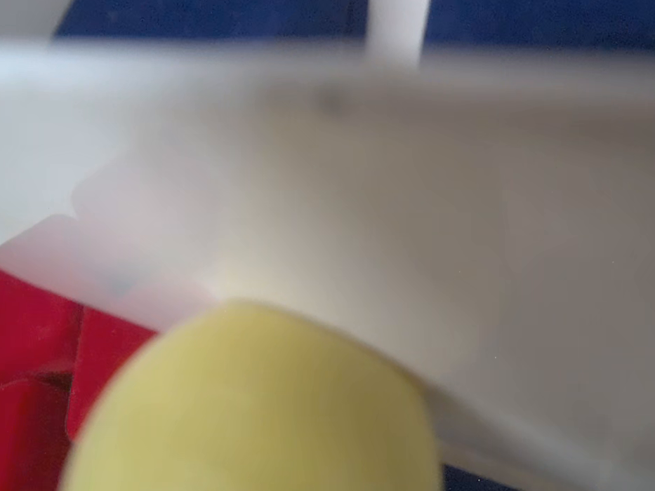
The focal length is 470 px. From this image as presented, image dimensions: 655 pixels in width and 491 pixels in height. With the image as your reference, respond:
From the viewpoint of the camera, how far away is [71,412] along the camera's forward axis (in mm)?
152

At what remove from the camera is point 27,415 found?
0.524ft

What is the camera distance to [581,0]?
5.8 cm

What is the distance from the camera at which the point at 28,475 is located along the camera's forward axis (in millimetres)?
150

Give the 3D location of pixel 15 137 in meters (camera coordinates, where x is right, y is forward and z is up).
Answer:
(-0.033, 0.058, 0.011)

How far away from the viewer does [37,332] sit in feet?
0.581

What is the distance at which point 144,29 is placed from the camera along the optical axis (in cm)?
9.1

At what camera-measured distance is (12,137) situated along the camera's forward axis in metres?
0.058

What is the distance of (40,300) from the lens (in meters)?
0.186

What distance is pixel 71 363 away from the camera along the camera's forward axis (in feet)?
0.564

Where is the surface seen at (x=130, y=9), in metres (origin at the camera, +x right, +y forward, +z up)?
(-0.035, 0.095, 0.040)

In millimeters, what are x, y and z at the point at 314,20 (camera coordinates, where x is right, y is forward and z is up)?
(-1, 83, 36)
